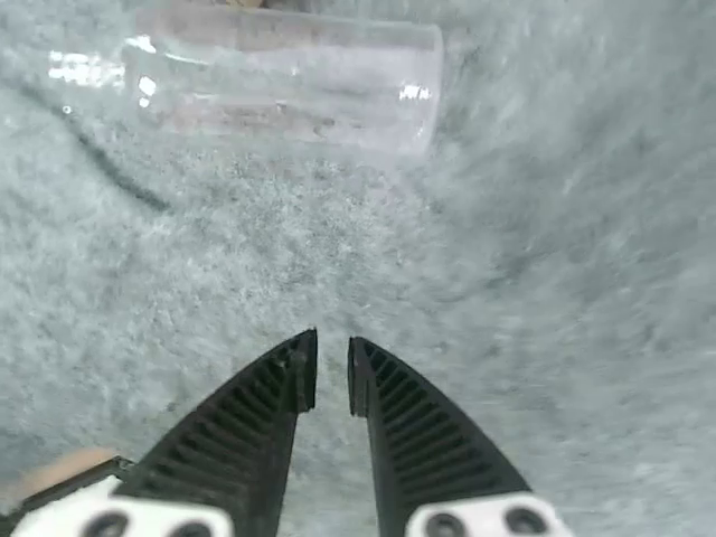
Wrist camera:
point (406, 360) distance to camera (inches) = 8.3
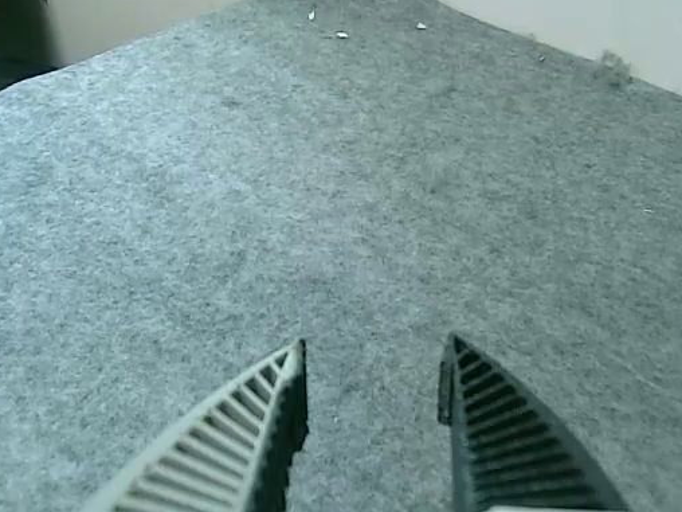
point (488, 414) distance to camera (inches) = 4.1
